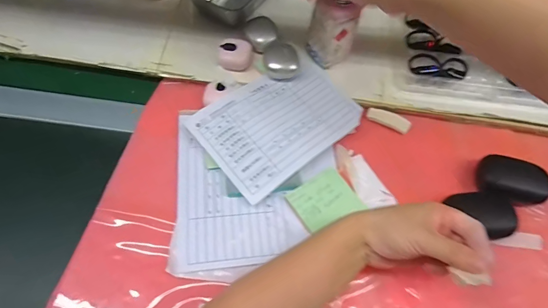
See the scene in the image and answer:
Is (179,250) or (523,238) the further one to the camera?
(523,238)

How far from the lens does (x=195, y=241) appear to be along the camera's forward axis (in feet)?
1.234

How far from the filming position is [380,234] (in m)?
0.313

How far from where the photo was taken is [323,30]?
452 millimetres

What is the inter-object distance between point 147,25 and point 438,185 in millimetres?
506

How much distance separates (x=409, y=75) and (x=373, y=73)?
2.08 inches

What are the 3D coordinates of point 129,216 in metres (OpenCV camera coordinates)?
(-0.169, 0.073, 0.391)

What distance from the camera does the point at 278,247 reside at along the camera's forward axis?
0.381 metres

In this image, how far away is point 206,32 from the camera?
521 millimetres

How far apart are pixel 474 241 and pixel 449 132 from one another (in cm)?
22.6

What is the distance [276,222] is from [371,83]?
264mm

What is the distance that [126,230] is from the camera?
0.379 m

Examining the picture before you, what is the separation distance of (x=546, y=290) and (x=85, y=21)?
733 millimetres

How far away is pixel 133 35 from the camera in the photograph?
53.4 cm

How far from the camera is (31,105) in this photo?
0.475 m

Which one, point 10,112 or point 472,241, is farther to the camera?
point 10,112

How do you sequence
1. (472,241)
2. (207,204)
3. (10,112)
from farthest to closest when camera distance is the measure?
1. (10,112)
2. (207,204)
3. (472,241)

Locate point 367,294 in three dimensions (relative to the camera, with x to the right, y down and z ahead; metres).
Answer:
(0.102, 0.154, 0.366)

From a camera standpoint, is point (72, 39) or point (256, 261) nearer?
point (256, 261)

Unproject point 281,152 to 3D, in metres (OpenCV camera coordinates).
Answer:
(0.009, -0.001, 0.419)

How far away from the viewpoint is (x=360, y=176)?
438 millimetres

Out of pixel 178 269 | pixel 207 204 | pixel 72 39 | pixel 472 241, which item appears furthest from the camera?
pixel 72 39

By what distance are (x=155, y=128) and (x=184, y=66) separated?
108 mm
